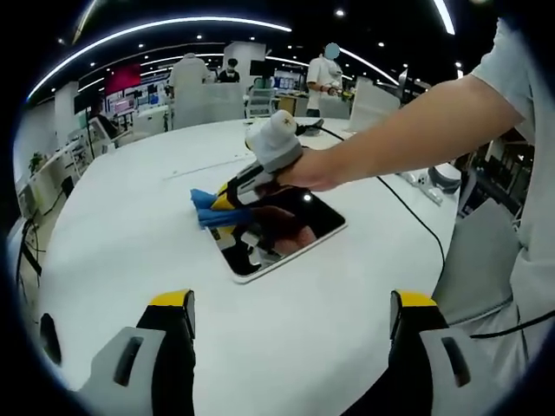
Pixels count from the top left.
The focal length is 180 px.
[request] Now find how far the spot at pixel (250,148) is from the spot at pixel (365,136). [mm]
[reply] 161 millimetres
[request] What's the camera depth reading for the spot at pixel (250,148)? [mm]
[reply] 248 millimetres
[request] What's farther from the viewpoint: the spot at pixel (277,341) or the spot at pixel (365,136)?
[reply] The spot at pixel (365,136)
